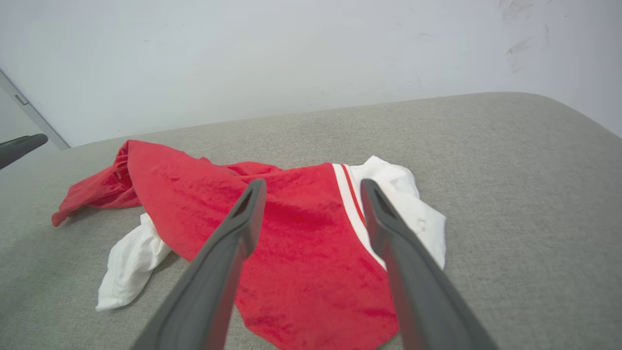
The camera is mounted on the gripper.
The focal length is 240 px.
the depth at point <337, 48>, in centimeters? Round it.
roughly 54 centimeters
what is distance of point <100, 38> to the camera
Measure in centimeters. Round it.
roughly 57 centimeters
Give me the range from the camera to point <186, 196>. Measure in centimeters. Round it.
roughly 22 centimeters
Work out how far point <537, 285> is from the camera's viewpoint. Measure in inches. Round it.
roughly 6 inches
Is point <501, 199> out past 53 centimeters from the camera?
no
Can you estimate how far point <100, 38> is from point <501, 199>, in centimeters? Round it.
roughly 88 centimeters
